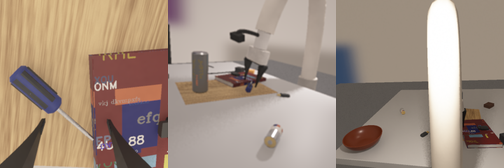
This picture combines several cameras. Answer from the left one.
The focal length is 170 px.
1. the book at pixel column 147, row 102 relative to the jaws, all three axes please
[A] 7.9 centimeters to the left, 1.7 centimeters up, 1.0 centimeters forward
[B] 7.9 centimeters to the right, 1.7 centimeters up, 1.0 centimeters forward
B
